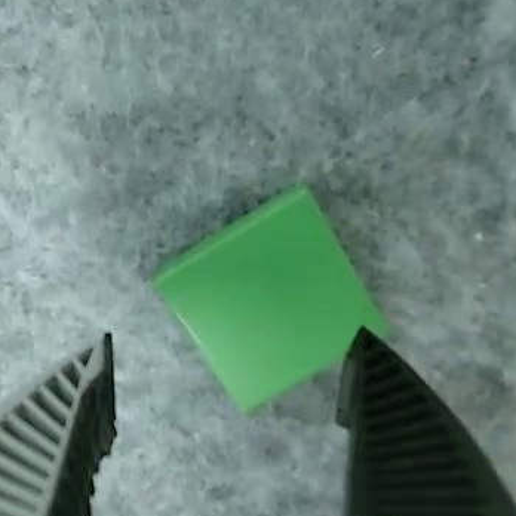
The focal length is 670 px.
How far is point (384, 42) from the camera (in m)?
0.131
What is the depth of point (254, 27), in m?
0.130
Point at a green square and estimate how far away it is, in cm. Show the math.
Position in the image: (269, 295)
Edges: (198, 342), (346, 257)
Span in the image = √((346 − 198)² + (342 − 257)²) = 171 px
Actual span ≈ 3.4 cm
Distance from the camera = focal length × actual span ÷ span in the image = 670 × 3.4 ÷ 171 = 13.3 cm
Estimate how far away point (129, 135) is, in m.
0.134
